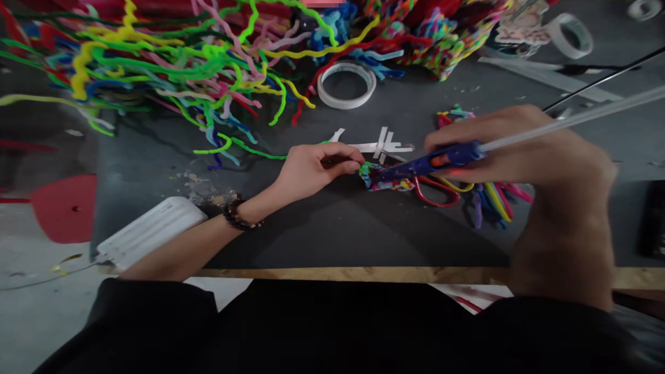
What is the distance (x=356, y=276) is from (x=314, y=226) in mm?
130

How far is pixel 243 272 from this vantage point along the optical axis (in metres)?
0.262

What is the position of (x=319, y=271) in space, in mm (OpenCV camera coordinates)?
(-22, 182, 270)

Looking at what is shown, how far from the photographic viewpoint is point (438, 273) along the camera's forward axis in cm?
28.7

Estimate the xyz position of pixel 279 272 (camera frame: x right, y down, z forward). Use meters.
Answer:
(-0.086, 0.184, 0.263)

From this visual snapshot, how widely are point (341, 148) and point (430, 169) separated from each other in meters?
0.105

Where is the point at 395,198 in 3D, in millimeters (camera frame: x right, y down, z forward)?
(100, 25, 283)

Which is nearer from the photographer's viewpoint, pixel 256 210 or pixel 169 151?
pixel 256 210

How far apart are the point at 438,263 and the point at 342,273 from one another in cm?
15.9

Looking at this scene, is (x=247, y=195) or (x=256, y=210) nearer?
(x=256, y=210)

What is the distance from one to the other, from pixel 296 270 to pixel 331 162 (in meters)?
0.234

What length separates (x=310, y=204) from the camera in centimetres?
27.0

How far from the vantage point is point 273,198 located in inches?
8.22

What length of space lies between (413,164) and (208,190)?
0.980ft

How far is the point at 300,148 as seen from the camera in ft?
0.672

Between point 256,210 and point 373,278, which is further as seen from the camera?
point 373,278

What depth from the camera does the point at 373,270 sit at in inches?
11.01

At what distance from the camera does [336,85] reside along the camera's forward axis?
11.35 inches

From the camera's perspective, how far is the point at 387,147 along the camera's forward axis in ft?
0.949

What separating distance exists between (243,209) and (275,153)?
13.1 centimetres

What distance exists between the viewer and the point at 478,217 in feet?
0.953
